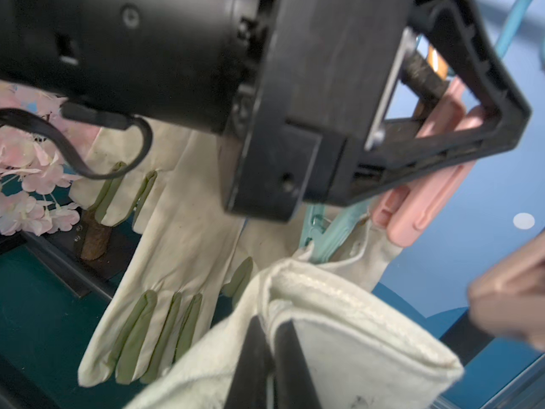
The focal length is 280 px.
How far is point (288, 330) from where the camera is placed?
9.0cm

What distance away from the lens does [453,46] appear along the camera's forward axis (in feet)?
0.254

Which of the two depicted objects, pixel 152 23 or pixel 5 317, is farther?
pixel 5 317

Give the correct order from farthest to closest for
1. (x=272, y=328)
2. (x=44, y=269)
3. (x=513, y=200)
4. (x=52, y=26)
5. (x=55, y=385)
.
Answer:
1. (x=44, y=269)
2. (x=513, y=200)
3. (x=55, y=385)
4. (x=272, y=328)
5. (x=52, y=26)

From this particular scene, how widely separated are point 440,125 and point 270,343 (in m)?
0.102

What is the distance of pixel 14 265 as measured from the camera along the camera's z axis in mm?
476

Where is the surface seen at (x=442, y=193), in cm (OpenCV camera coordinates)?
(6.7, -0.5, 11.5)

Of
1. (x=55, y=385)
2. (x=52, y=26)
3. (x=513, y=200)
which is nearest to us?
(x=52, y=26)

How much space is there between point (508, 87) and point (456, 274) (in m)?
0.490

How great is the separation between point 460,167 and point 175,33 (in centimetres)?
10.9

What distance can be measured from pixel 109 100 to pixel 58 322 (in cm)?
51.1

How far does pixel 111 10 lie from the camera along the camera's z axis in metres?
0.060

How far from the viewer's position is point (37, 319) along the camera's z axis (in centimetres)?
43.8

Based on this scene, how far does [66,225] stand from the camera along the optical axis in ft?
1.029

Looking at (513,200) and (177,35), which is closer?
(177,35)

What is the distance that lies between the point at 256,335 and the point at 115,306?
0.145 m

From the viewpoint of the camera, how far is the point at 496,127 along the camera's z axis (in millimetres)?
97

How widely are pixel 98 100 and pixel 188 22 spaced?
0.033 meters

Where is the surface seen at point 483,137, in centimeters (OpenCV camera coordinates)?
(7.2, -2.2, 9.7)

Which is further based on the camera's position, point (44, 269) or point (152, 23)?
point (44, 269)

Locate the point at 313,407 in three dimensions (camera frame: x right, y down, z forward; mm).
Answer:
(9, 42, 69)

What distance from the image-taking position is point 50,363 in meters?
0.408

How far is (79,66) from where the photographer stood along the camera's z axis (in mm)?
67
